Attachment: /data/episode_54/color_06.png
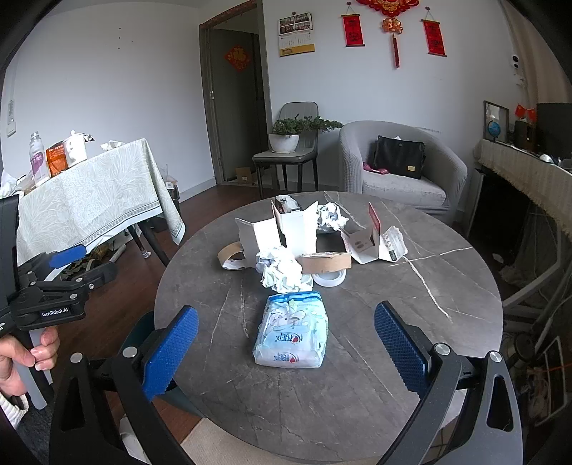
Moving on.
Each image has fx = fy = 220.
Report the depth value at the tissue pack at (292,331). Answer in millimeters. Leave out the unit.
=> 167
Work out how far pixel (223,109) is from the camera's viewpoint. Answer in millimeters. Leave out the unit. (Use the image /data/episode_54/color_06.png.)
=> 2153
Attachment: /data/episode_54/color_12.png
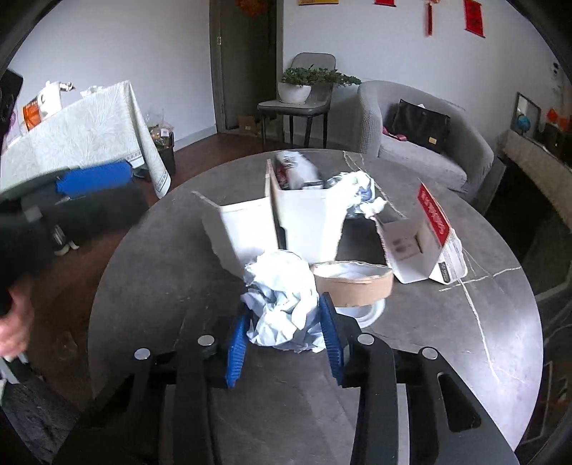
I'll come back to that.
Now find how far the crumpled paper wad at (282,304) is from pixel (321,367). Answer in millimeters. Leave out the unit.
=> 54
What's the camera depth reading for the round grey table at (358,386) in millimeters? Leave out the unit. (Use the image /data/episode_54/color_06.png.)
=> 137
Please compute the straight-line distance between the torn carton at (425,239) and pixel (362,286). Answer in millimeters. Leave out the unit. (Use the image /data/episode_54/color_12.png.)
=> 91
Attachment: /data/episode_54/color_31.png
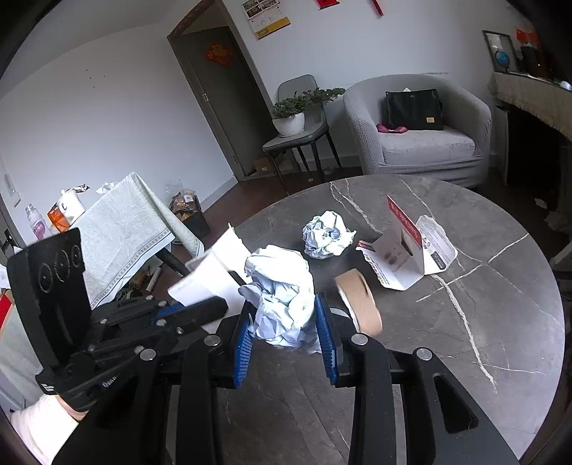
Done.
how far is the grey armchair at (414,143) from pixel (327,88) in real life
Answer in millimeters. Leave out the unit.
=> 886
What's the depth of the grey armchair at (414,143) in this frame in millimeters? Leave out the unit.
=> 768
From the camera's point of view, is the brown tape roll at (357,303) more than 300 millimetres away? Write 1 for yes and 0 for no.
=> 0
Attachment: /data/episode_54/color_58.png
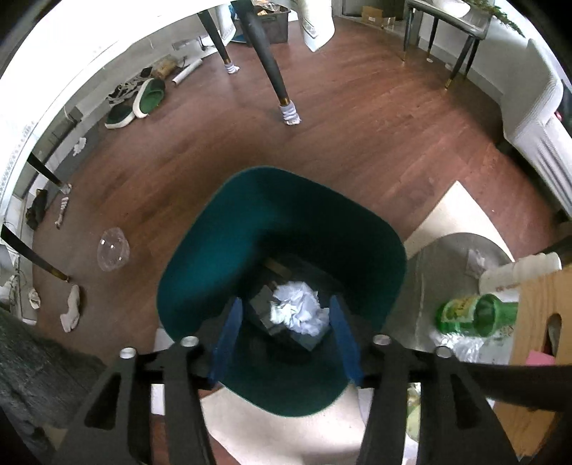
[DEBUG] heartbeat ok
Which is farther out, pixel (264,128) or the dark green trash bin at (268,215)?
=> pixel (264,128)
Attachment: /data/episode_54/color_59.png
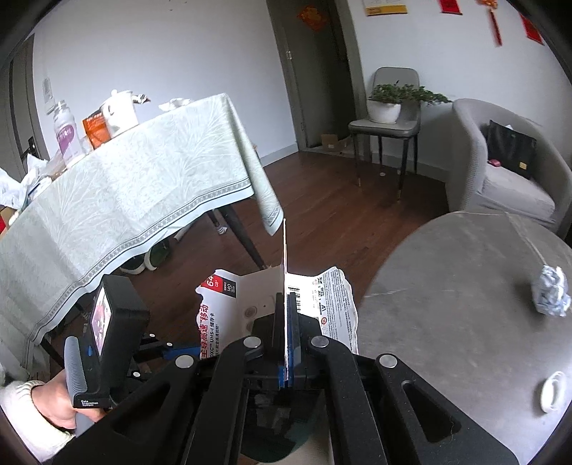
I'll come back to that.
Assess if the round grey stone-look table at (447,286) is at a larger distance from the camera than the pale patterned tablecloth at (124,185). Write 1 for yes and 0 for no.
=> 0
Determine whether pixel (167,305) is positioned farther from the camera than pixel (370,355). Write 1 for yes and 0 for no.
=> 1
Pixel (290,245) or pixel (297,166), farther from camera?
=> pixel (297,166)
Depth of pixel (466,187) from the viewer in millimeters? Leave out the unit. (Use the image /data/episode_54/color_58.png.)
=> 511
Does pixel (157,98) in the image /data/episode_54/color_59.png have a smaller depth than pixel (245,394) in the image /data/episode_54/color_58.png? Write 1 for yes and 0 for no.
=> 0
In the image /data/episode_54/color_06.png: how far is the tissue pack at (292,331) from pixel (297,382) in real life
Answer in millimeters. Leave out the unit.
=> 43
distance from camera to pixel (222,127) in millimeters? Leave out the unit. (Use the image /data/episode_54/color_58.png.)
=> 663
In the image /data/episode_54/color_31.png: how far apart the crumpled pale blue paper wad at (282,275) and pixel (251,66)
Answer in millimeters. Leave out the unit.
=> 1986
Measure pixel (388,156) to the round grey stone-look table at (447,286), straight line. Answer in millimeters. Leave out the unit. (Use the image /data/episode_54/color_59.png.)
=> 1689
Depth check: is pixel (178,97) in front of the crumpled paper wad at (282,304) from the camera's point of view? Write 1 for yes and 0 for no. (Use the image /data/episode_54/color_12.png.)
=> 0
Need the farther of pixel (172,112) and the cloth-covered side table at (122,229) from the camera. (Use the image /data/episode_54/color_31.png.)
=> pixel (172,112)
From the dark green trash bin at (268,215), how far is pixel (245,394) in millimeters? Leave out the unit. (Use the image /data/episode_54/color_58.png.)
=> 252
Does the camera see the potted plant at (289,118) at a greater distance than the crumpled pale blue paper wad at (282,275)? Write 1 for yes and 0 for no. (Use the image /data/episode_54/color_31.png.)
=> 1
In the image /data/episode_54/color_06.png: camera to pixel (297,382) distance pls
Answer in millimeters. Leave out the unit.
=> 147
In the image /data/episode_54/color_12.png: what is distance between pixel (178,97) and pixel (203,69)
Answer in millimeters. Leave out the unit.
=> 418
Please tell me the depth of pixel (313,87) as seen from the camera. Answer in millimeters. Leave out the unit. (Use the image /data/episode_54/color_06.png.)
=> 1429
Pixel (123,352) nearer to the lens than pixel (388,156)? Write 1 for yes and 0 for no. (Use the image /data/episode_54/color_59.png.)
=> 1
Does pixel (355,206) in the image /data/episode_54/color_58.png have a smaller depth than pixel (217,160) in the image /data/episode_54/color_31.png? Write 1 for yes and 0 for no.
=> 1
